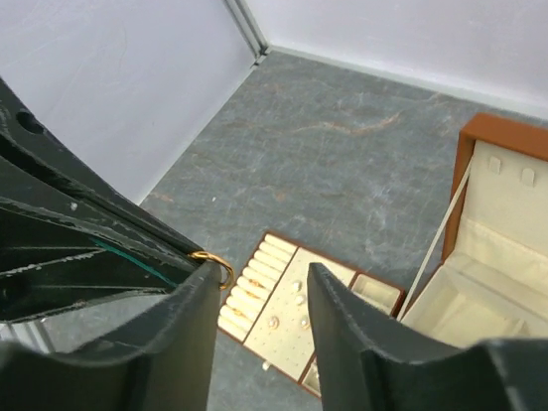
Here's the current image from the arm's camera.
Would the spot at pixel (165, 408) be farther from the viewpoint than the spot at pixel (69, 216)? (Y/N)
N
Tell me how far into the scene the spot at pixel (472, 152) sits, measured from the camera. Give it in centimeters.
31.1
I'd like the distance from the camera to the spot at pixel (241, 396). Give it in centimeters.
48.3
How long would a straight line from the spot at pixel (69, 216) to the spot at pixel (165, 408) be? Give it in centimeters.
7.5
